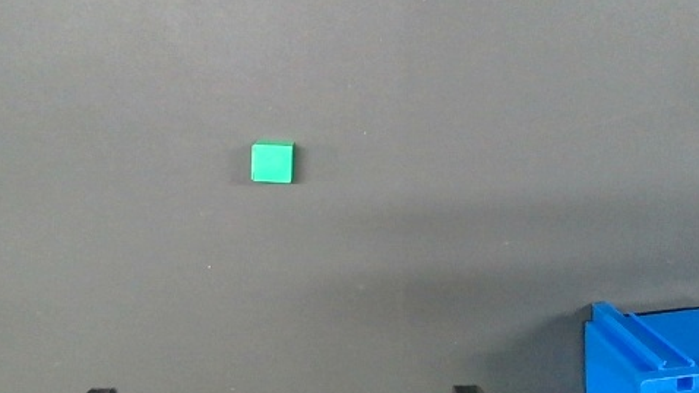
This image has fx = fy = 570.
i need the depth for the green cube at [271, 157]
Tell me briefly.
Along the camera's viewing axis, the green cube at [271, 157] is 0.535 m out.

From this photo, how wide is the green cube at [271, 157]? Tell me briefly.
The green cube at [271, 157] is approximately 0.039 m in width.

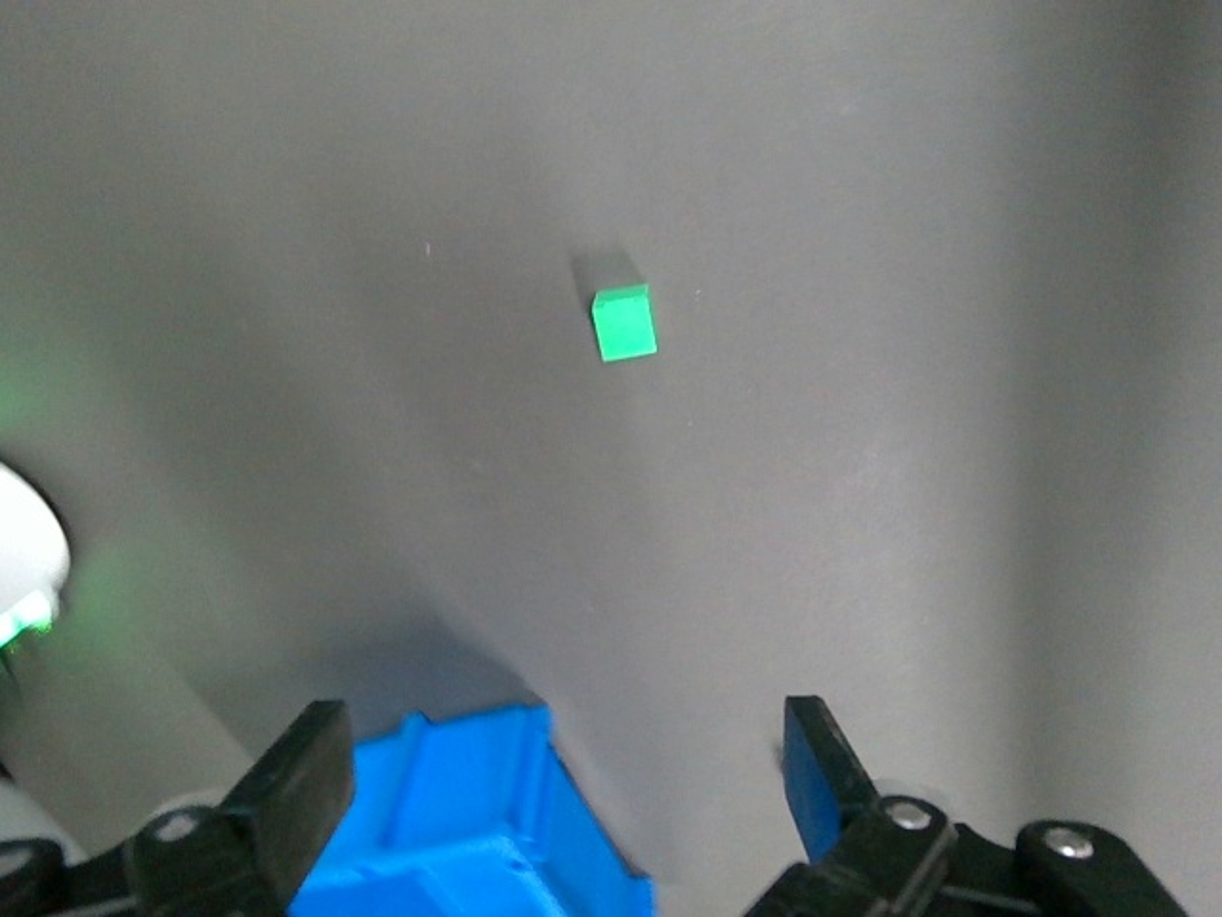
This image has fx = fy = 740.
i need the depth for the green cube at [621, 310]
Tell me briefly.
Along the camera's viewing axis, the green cube at [621, 310] is 0.459 m out.

